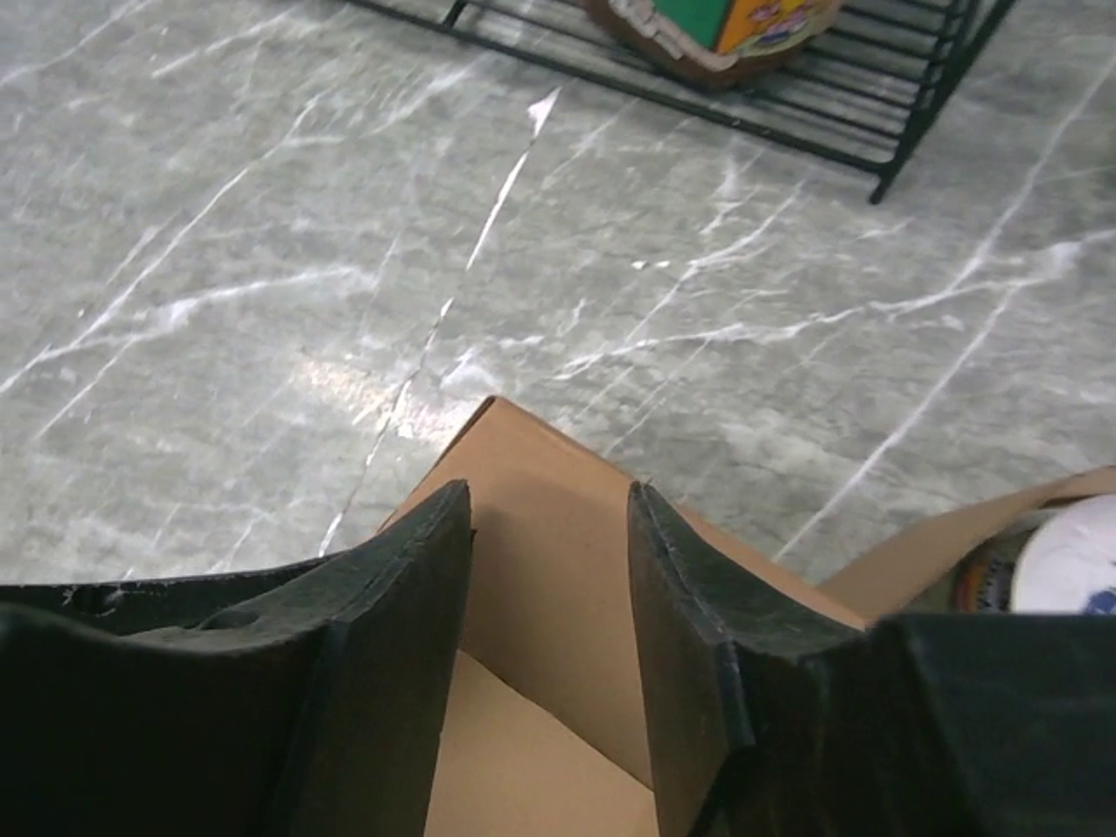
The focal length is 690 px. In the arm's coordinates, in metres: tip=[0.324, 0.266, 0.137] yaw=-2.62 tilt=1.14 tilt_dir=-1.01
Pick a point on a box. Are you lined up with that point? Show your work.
Box: pixel (567, 666)
Going straight down, the gripper lands at: (554, 508)
Gap right in the picture ≈ 0.004 m
Gap up in the picture ≈ -0.036 m
Picture right, in the arm's axes = (cos(yaw), sin(yaw)) = (cos(-2.62), sin(-2.62)) = (-0.867, -0.498)
Picture up, in the arm's axes = (-sin(yaw), cos(yaw)) = (0.498, -0.867)
Move = gap right × picture right + gap up × picture up = 0.004 × (-0.867, -0.498) + (-0.036) × (0.498, -0.867) = (-0.021, 0.029) m
New position = tip + move = (0.324, 0.266) + (-0.021, 0.029) = (0.303, 0.295) m
Length of the move = √((-0.021)² + 0.029²) = 0.036 m
Lined up (within 0.02 m)? 0.036 ≥ 0.02, so no
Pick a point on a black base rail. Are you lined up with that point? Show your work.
Black base rail: pixel (858, 100)
Going straight down, the gripper lands at: (554, 508)
Gap right in the picture ≈ 0.123 m
Gap up in the picture ≈ 0.194 m
Picture right, in the arm's axes = (cos(yaw), sin(yaw)) = (cos(-2.62), sin(-2.62)) = (-0.867, -0.498)
Picture up, in the arm's axes = (-sin(yaw), cos(yaw)) = (0.498, -0.867)
Move = gap right × picture right + gap up × picture up = 0.123 × (-0.867, -0.498) + 0.194 × (0.498, -0.867) = (-0.010, -0.229) m
New position = tip + move = (0.324, 0.266) + (-0.010, -0.229) = (0.314, 0.037) m
Length of the move = √((-0.010)² + (-0.229)²) = 0.229 m
Lined up (within 0.02 m)? 0.229 ≥ 0.02, so no
